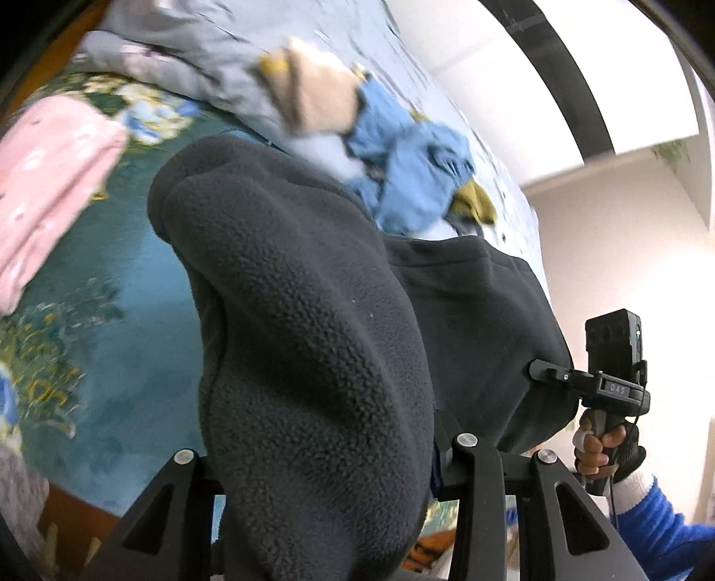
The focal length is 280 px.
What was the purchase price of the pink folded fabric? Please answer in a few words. The photo cannot show that.
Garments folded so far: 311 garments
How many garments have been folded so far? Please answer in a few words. 311 garments
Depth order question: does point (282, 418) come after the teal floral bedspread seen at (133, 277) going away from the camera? no
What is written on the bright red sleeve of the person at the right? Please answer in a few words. The sleeve is blue, not red.
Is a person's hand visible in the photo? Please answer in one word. Yes
